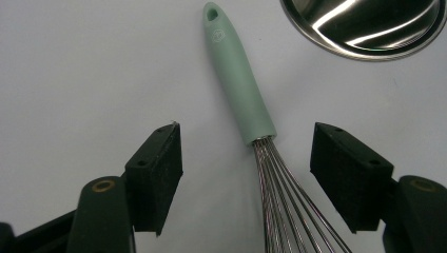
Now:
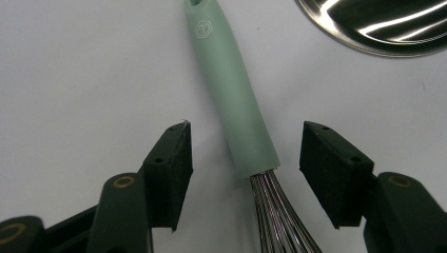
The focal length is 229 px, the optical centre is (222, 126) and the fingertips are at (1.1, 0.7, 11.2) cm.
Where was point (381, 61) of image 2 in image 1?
[362, 64]
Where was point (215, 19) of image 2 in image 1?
[227, 29]
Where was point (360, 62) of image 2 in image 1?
[345, 65]
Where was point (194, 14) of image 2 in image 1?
[210, 26]
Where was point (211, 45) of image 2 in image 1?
[224, 48]
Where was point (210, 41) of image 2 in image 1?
[223, 45]
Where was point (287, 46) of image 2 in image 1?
[284, 53]
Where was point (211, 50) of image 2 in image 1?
[223, 50]
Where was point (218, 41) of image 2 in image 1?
[229, 44]
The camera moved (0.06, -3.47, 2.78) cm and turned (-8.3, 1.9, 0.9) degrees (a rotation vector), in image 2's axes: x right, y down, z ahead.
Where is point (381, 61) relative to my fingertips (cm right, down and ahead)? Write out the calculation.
Match in image 1: (362, 64)
Lens distortion: small
With the camera's turn undone = (362, 64) rotated by (8.3, -1.9, -0.9) degrees = (357, 26)
Parallax in y = 26 − 61 = -35 px
Pixels from centre = 26 − 126 = -100 px
Depth = (focal length × move down − pixels from centre × move ahead) ÷ parallax = (229 × (-3.47) − (-100) × 2.78) ÷ (-35) = (-794.63 − (-278)) ÷ (-35) = -516.63 ÷ (-35) = 14.8 cm
Right of the camera = (x − centre x) × depth ÷ focal length = (381 − 222) × 14.8 ÷ 229 = 10.3 cm
Down from the camera = (y − centre y) × depth ÷ focal length = (61 − 126) × 14.8 ÷ 229 = -4.2 cm
Offset = (right, down, depth) − fingertips = (10.3, -4.2, 14.8) − (1.1, 0.7, 11.2) = (9.2, -4.9, 3.6) cm
Would closing now pinch that exact spot? no
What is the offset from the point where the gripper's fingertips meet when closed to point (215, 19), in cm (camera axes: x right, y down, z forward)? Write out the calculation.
Match in image 1: (227, 29)
Lens distortion: small
With the camera's turn undone = (227, 29) rotated by (8.3, -1.9, -0.9) degrees = (218, -13)
Parallax in y = -13 − 19 = -32 px
Pixels from centre = -13 − 126 = -139 px
Depth = (focal length × move down − pixels from centre × move ahead) ÷ parallax = (229 × (-3.47) − (-139) × 2.78) ÷ (-32) = (-794.63 − (-386.42)) ÷ (-32) = -408.21 ÷ (-32) = 12.8 cm
Right of the camera = (x − centre x) × depth ÷ focal length = (215 − 222) × 12.8 ÷ 229 = -0.4 cm
Down from the camera = (y − centre y) × depth ÷ focal length = (19 − 126) × 12.8 ÷ 229 = -6.0 cm
Offset = (right, down, depth) − fingertips = (-0.4, -6.0, 12.8) − (1.1, 0.7, 11.2) = (-1.5, -6.7, 1.6) cm
Would closing now pinch that exact spot? no
